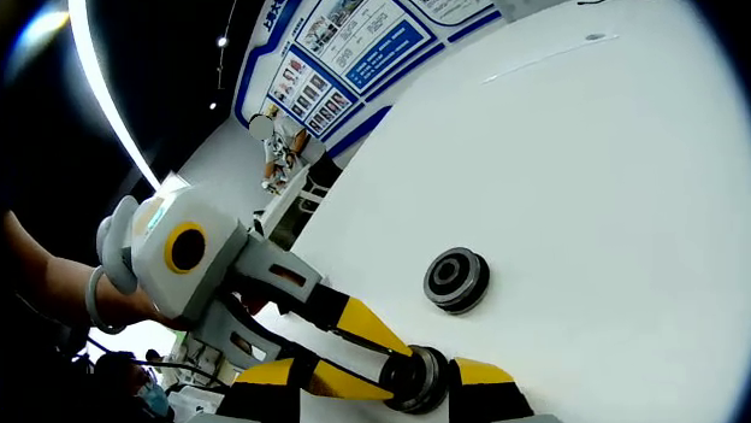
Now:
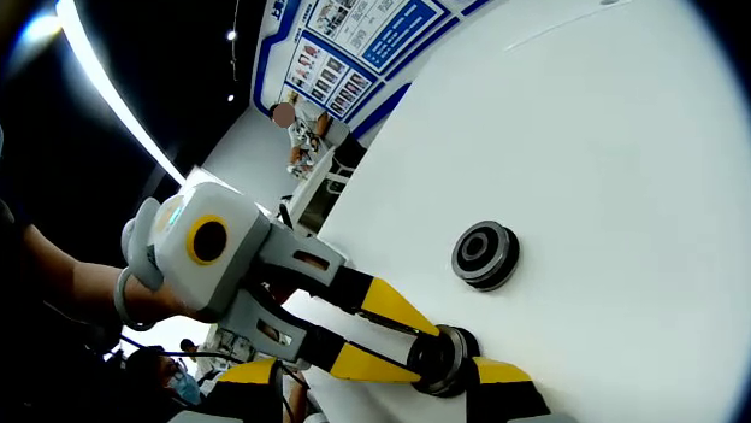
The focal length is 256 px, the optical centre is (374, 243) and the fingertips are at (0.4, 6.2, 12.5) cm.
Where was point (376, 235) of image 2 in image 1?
[349, 256]
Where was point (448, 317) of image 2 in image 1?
[420, 338]
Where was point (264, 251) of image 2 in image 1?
[239, 262]
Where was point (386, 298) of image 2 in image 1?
[361, 317]
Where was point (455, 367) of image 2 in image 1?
[426, 385]
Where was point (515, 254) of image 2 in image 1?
[485, 280]
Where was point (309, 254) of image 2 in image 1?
[286, 269]
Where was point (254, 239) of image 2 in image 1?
[231, 249]
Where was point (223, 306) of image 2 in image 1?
[197, 316]
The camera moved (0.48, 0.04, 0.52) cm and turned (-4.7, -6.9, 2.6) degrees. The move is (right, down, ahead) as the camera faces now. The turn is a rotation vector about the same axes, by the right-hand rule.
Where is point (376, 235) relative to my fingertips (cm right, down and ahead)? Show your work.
Same point in image 1: (349, 256)
Lens distortion: small
Corrected for the turn = (349, 256) rotated by (4.7, 6.9, -2.6) degrees = (380, 235)
Disparity in x = 380 - 376 = 4 px, too small to triangulate
Depth ≈ 33.3 cm
Right of the camera = (x - centre x) * depth / focal length = (376 - 374) * 33.3 / 256 = 0.3 cm
Down from the camera = (y - centre y) * depth / focal length = (235 - 243) * 33.3 / 256 = -1.0 cm
From the fingertips = (right, down, depth) - fingertips = (0.3, -1.0, 33.3) - (0.4, 6.2, 12.5) = (-0.1, -7.2, 20.8) cm
Between the fingers? no
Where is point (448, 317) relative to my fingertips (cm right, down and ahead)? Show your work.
Same point in image 1: (420, 338)
Lens distortion: small
Corrected for the turn = (420, 338) rotated by (4.7, 6.9, -2.6) degrees = (455, 314)
Disparity in x = 455 - 448 = 7 px, too small to triangulate
Depth ≈ 16.2 cm
Right of the camera ≈ 5.0 cm
Down from the camera ≈ 5.0 cm
From the fingertips = (right, down, depth) - fingertips = (5.0, 5.0, 16.2) - (0.4, 6.2, 12.5) = (4.6, -1.2, 3.7) cm
Between the fingers? no
